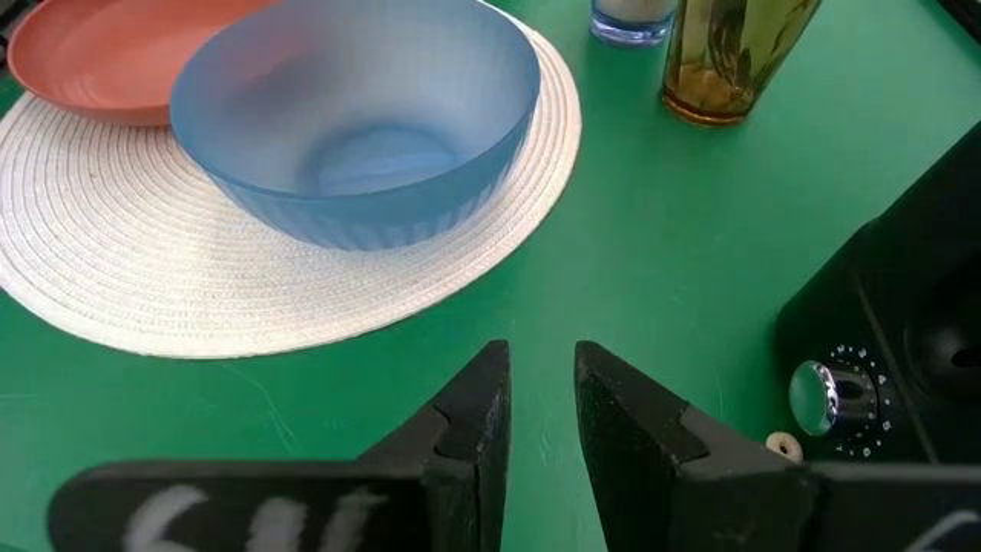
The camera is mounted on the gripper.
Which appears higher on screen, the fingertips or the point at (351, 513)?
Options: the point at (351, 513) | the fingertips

the fingertips

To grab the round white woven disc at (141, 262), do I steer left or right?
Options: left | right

left

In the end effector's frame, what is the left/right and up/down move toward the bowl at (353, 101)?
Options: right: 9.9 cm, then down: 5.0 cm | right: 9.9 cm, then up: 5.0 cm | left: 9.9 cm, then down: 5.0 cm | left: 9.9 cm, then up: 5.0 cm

left: 9.9 cm, then up: 5.0 cm

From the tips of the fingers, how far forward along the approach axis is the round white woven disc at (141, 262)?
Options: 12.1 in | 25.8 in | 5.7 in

5.7 in

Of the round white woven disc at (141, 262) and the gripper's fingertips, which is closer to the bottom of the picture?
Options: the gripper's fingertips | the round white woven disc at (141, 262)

the gripper's fingertips

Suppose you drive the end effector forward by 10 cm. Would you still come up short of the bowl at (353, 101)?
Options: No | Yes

Yes

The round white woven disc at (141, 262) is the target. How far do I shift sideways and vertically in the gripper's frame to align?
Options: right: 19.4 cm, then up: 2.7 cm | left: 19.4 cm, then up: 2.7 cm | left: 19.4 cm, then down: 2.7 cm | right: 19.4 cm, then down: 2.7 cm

left: 19.4 cm, then down: 2.7 cm

